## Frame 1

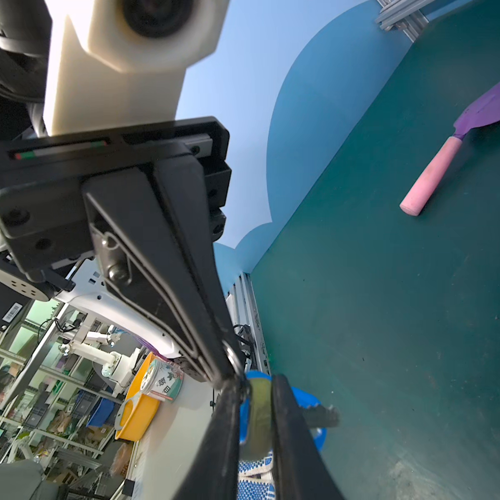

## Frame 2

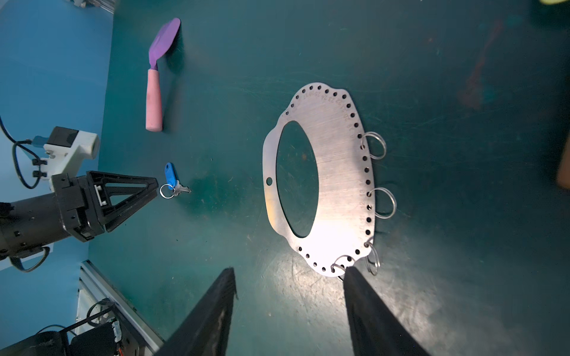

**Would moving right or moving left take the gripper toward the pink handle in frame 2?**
left

